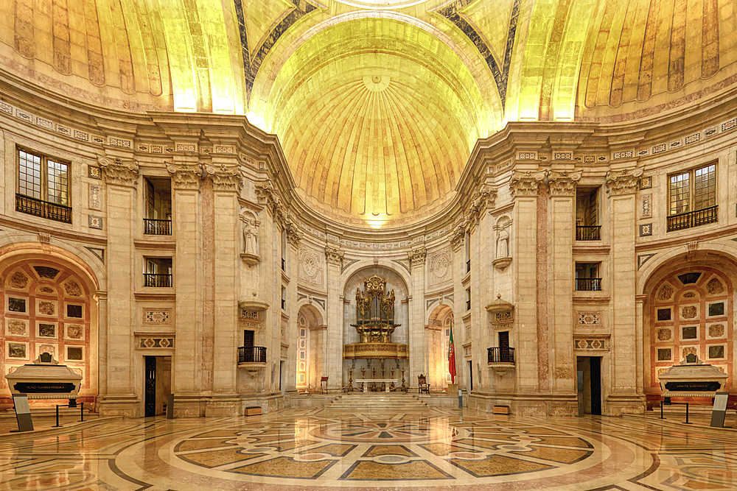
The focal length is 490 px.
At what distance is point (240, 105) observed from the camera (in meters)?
21.5

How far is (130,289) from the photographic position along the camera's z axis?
19.2m

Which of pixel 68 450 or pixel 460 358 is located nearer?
pixel 68 450

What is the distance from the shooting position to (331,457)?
31.6 feet

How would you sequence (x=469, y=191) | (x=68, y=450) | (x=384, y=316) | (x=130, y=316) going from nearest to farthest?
(x=68, y=450), (x=130, y=316), (x=469, y=191), (x=384, y=316)

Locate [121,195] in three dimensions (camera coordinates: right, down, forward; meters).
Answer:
(-9.78, -1.99, 19.55)

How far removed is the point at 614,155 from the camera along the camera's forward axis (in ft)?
68.0

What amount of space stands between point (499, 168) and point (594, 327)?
7.79 m

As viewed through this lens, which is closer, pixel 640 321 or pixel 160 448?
pixel 160 448

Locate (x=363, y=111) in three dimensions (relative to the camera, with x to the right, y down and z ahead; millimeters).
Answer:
(-305, -8534, 31359)

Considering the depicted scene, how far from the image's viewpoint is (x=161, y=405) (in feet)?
68.2

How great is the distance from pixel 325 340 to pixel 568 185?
1725 centimetres

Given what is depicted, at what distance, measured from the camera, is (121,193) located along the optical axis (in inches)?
770

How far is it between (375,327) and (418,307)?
120 inches

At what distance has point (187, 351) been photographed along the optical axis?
62.7 ft

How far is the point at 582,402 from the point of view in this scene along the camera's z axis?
20.4 m

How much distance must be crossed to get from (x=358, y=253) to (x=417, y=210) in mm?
4956

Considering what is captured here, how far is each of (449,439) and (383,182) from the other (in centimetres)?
2386

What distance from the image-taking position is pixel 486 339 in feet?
70.5

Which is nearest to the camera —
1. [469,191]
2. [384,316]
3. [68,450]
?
[68,450]

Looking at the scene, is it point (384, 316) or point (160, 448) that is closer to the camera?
point (160, 448)

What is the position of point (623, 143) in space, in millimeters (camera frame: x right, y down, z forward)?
(10589, -4248, 20438)

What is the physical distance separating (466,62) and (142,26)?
14324mm
